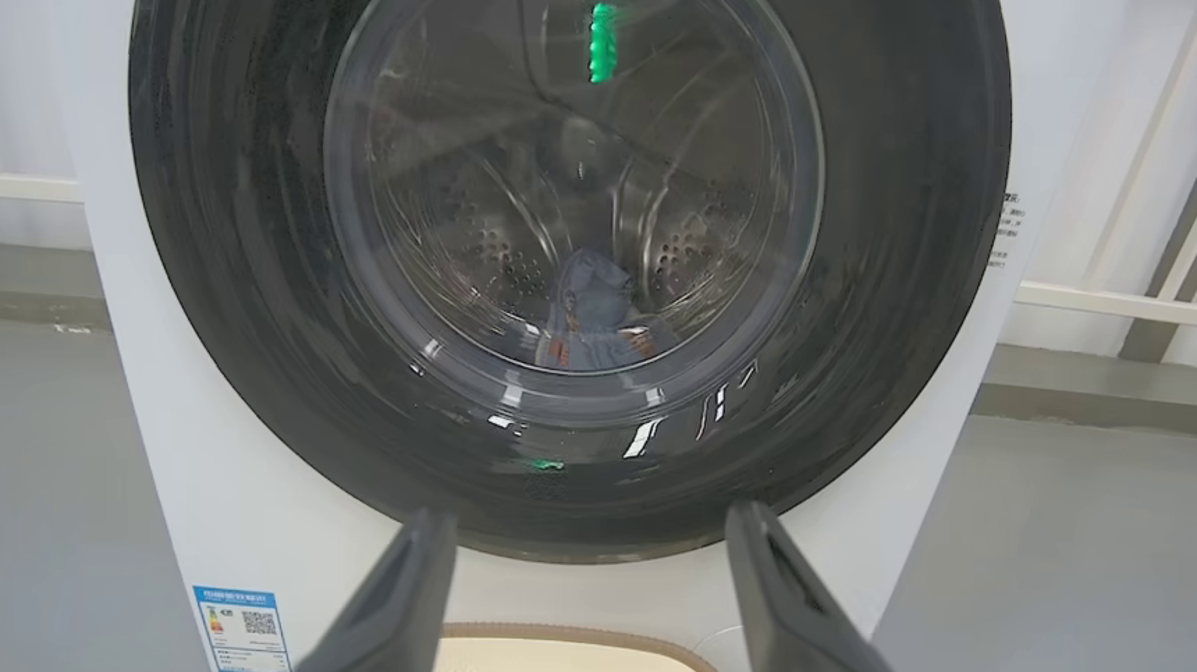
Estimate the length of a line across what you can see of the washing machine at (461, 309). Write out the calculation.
Real size ≈ 55.4 cm
Edge pixels: (110, 309), (1007, 309)
Size in pixels = 1007 - 110 = 897 px
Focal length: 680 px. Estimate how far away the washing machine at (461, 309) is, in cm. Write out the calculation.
Depth = focal length × real size / size in pixels = 680 × 55.4 / 897 = 42.0 cm
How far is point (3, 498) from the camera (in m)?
0.738
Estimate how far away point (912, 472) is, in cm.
48.4
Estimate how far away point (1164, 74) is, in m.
1.091
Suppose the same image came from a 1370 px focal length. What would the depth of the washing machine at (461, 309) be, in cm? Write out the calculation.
Depth = focal length × real size / size in pixels = 1370 × 55.4 / 897 = 84.6 cm
